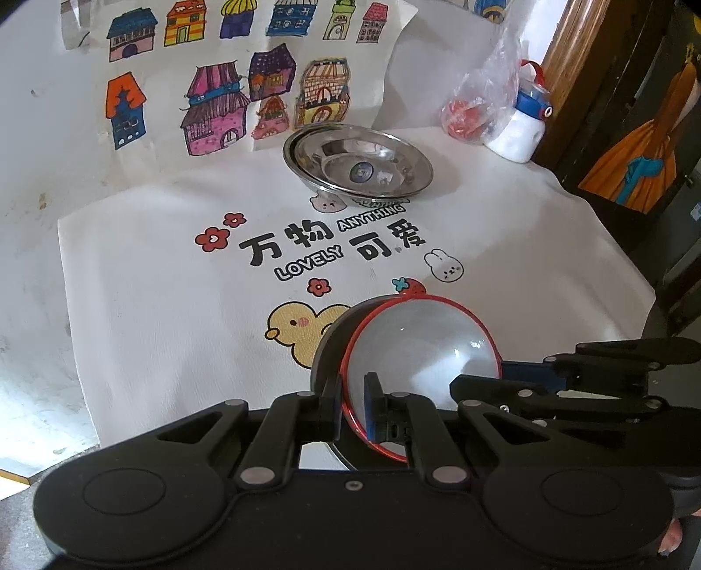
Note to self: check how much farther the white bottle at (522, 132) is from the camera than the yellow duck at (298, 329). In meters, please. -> Just about 0.218 m.
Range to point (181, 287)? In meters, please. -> Roughly 0.236 m.
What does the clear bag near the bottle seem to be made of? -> Thin plastic
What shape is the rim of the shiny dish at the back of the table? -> Round
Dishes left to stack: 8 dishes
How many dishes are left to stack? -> 8 dishes
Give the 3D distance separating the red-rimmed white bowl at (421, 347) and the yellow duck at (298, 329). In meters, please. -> Roughly 0.099 m.
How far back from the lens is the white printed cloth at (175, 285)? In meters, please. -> 0.235 m.
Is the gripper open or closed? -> It is open
